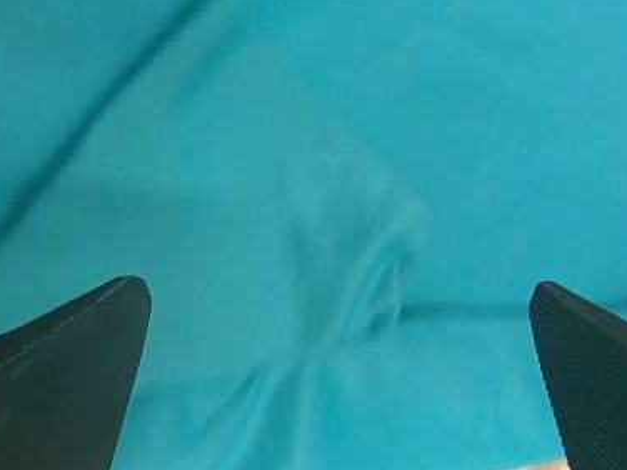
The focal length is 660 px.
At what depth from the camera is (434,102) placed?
28.3 centimetres

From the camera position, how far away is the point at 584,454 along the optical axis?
0.379 ft

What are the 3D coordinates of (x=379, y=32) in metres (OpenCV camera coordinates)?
(0.026, -0.080, 0.256)

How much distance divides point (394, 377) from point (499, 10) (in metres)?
0.177

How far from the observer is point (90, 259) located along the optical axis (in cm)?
21.3

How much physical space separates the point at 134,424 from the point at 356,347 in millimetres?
100

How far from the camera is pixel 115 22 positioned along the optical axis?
198 millimetres

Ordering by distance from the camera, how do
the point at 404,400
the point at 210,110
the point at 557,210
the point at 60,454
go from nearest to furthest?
the point at 60,454 < the point at 210,110 < the point at 404,400 < the point at 557,210

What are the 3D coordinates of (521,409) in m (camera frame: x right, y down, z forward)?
(0.122, 0.102, 0.383)

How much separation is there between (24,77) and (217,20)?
6.4cm

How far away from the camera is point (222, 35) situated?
0.719 feet

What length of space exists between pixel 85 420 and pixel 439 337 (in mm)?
230

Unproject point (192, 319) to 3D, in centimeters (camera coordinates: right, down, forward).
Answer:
(-4.3, 3.0, 24.0)

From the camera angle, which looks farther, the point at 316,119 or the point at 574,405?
the point at 316,119

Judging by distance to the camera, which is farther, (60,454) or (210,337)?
(210,337)

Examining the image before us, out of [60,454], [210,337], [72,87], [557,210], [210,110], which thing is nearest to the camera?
[60,454]

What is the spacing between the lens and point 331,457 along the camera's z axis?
298 millimetres

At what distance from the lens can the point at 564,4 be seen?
0.317 metres

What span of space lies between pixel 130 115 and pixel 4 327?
2.96 inches

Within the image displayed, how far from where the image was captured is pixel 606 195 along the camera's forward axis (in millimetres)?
381

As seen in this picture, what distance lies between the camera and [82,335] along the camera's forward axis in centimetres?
11.6

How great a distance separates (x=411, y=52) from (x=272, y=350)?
13.4 cm

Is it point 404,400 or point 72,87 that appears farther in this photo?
point 404,400
